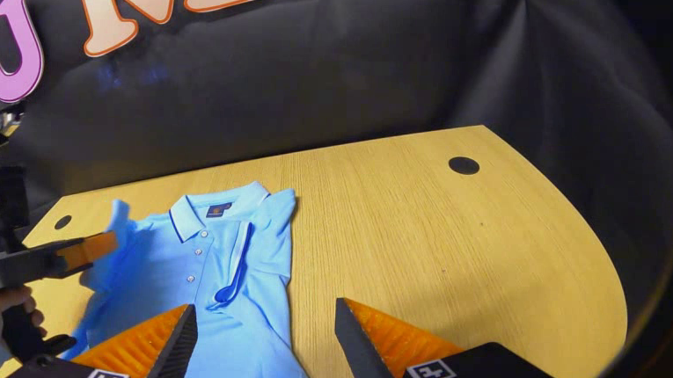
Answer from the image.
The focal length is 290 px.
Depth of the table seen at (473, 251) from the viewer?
Maybe 30.7 centimetres.
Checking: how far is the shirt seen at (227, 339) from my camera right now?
22.9 centimetres or so.
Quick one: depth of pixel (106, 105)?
Maybe 37.5 centimetres.
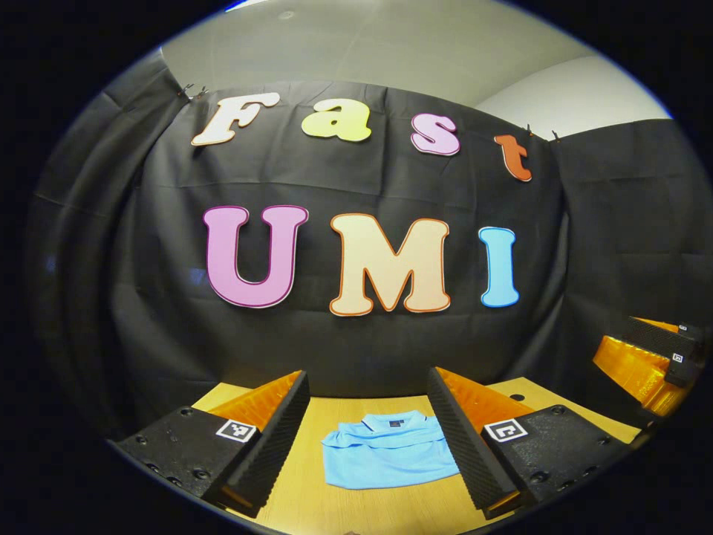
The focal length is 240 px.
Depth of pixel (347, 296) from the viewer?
Maybe 59.8 centimetres.
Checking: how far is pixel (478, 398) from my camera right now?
9.3 centimetres or so.
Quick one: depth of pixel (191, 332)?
Maybe 56.3 centimetres.
